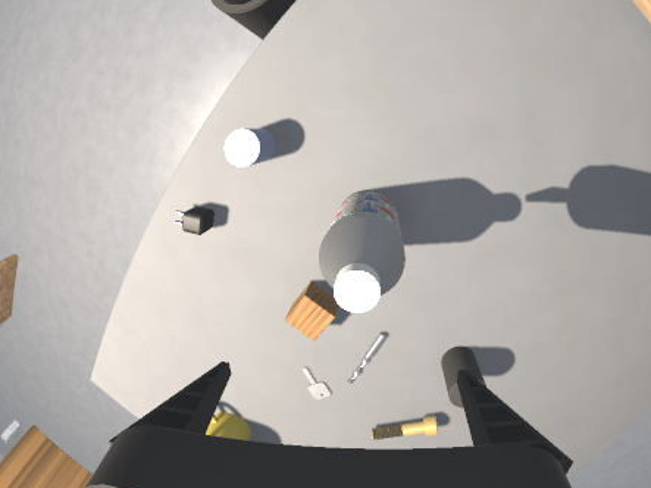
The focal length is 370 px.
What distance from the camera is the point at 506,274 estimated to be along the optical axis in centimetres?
41.7

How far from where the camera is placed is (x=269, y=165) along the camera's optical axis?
0.42m

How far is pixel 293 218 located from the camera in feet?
1.43

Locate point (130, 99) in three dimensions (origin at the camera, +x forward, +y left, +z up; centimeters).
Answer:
(123.2, 77.4, 56.6)

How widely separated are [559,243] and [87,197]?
1678mm

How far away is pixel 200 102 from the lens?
1203 mm

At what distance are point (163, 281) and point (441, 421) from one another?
462mm

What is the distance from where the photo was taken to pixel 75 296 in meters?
1.55

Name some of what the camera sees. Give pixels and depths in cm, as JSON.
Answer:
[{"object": "block", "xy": [312, 310], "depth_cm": 42.0}, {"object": "plug", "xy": [196, 219], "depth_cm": 41.4}, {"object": "cylinder", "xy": [249, 147], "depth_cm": 36.3}, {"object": "bolt", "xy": [407, 428], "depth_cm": 48.4}, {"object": "key", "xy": [316, 387], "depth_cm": 50.2}, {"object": "bottle", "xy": [363, 249], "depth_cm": 25.6}]

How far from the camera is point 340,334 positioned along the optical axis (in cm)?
47.4

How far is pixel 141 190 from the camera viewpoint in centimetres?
133.4

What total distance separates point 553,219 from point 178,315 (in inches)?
20.62

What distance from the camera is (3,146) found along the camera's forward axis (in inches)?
54.49

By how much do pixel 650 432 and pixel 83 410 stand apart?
11.589 feet

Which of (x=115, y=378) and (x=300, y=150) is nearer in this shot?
(x=300, y=150)

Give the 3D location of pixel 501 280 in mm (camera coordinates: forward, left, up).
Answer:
(420, -219, -43)

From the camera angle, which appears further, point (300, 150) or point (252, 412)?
point (252, 412)
